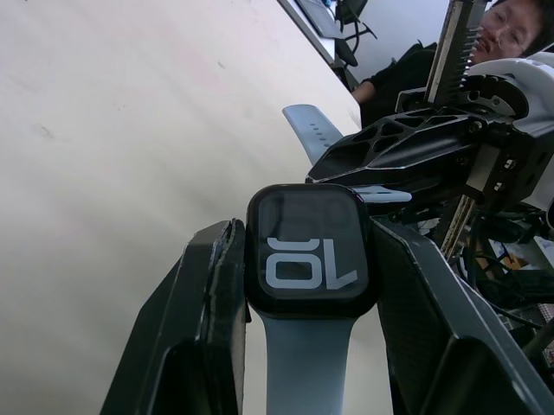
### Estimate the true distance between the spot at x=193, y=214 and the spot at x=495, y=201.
roughly 14.0 centimeters

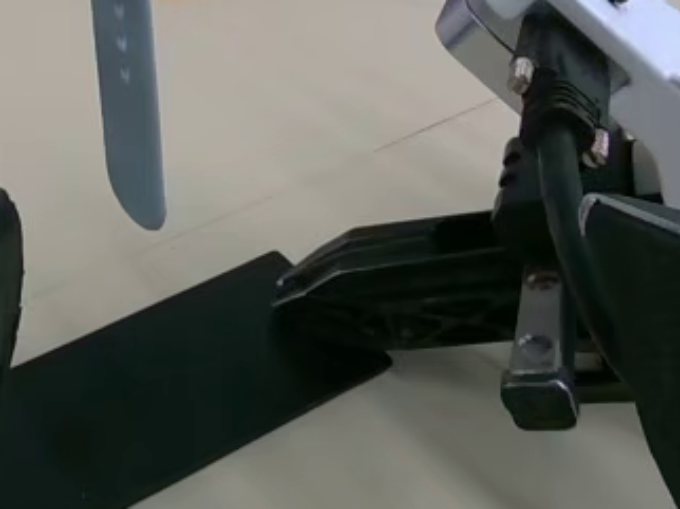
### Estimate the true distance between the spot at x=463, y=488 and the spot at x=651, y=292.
roughly 14.8 centimeters

